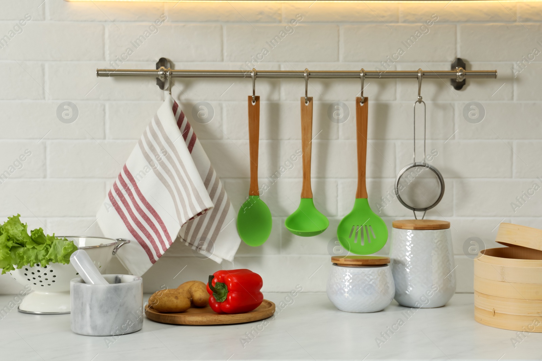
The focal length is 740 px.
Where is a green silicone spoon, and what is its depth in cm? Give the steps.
Location: (362, 216)
Opposite edges: (361, 97), (362, 254)
Span in the image = sqrt((362 - 361)**2 + (254 - 97)**2) = 157 px
True span ~ 31.8 cm
Distance = focal length * true span / span in the image = 740 * 31.8 / 157 = 149.9 cm
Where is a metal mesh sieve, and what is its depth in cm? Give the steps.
Location: (420, 181)
Opposite edges: (420, 95), (422, 218)
Span in the image = sqrt((422 - 420)**2 + (218 - 95)**2) = 123 px
True span ~ 24.9 cm
Distance = focal length * true span / span in the image = 740 * 24.9 / 123 = 149.8 cm
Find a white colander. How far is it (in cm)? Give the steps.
Location: (61, 276)
Opposite edges: (19, 307), (126, 239)
Span in the image = sqrt((126 - 19)**2 + (307 - 239)**2) = 127 px
True span ~ 23.2 cm
Distance = focal length * true span / span in the image = 740 * 23.2 / 127 = 135.2 cm
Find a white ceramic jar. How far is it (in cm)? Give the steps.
Location: (422, 262)
Opposite edges: (419, 219), (426, 308)
Span in the image = sqrt((426 - 419)**2 + (308 - 219)**2) = 89 px
True span ~ 16.6 cm
Distance = focal length * true span / span in the image = 740 * 16.6 / 89 = 138.0 cm
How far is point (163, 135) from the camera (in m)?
1.44
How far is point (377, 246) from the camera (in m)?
1.49
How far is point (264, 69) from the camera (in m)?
1.51
